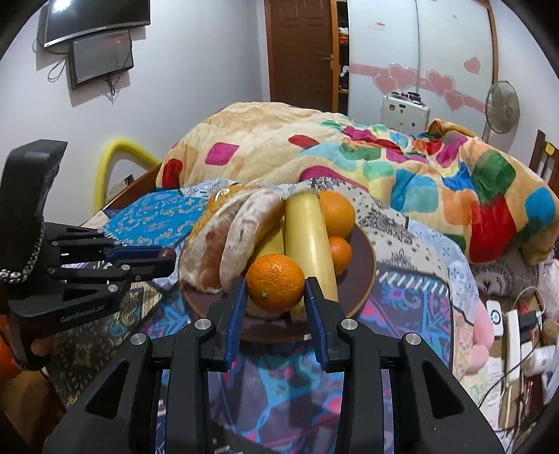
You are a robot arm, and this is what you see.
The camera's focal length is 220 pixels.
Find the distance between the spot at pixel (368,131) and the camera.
76.3 centimetres.
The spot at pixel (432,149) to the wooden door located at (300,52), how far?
208.7 centimetres.
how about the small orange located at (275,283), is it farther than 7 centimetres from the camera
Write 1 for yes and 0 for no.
1
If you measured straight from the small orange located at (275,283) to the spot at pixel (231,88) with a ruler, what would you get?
225.2 centimetres.
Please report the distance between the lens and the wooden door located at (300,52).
182.6 centimetres.
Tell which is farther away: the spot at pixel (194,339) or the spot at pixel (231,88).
The spot at pixel (231,88).
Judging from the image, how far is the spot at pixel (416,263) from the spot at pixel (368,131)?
76.3 centimetres.
